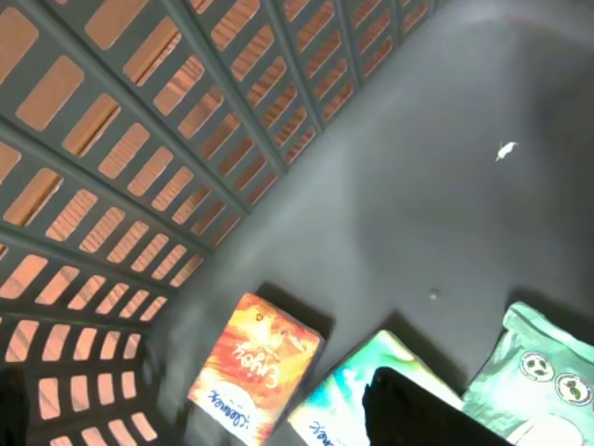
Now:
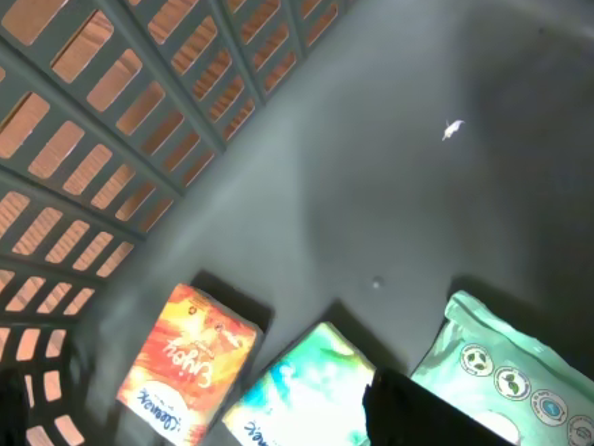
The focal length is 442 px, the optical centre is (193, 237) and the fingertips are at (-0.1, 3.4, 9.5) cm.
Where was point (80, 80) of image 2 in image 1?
[175, 112]
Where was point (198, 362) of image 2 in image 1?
[265, 364]
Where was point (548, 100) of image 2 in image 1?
out of view
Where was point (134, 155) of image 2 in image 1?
[211, 176]
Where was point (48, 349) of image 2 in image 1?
[125, 350]
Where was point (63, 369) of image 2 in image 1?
[137, 370]
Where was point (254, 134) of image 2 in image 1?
[313, 158]
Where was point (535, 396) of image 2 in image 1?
out of view
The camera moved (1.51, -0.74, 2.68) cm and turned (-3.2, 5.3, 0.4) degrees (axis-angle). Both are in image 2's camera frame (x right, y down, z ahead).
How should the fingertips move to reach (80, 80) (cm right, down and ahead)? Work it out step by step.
Same point in image 1: (175, 112)
Lens distortion: small
Without the rotation = (175, 112) rotated by (3.2, -5.3, -0.4) degrees = (132, 84)
Parallax in x = 132 - 80 = 52 px
Pixels from centre = 132 - 193 = -61 px
Depth = (focal length * move right - pixels from centre * move ahead) / parallax = (442 * 1.51 - (-61) * 2.68) / 52 = (667.42 - (-163.48)) / 52 = 830.9 / 52 = 16.0 cm
Right of the camera = (x - centre x) * depth / focal length = (80 - 193) * 16.0 / 442 = -4.1 cm
Down from the camera = (y - centre y) * depth / focal length = (80 - 237) * 16.0 / 442 = -5.7 cm
From the fingertips = (right, down, depth) - fingertips = (-4.1, -5.7, 16.0) - (-0.1, 3.4, 9.5) = (-4.0, -9.1, 6.5) cm
Is that point where the fingertips would close? no
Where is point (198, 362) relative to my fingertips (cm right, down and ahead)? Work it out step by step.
Same point in image 1: (265, 364)
Lens distortion: small
Without the rotation = (265, 364) rotated by (3.2, -5.3, -0.4) degrees = (224, 336)
Parallax in x = 224 - 198 = 26 px
Pixels from centre = 224 - 193 = 31 px
Depth = (focal length * move right - pixels from centre * move ahead) / parallax = (442 * 1.51 - 31 * 2.68) / 26 = (667.42 - 83.08) / 26 = 584.34 / 26 = 22.5 cm
Right of the camera = (x - centre x) * depth / focal length = (198 - 193) * 22.5 / 442 = 0.3 cm
Down from the camera = (y - centre y) * depth / focal length = (362 - 237) * 22.5 / 442 = 6.4 cm
From the fingertips = (right, down, depth) - fingertips = (0.3, 6.4, 22.5) - (-0.1, 3.4, 9.5) = (0.4, 3.0, 13.0) cm
Is that point where the fingertips would close? no
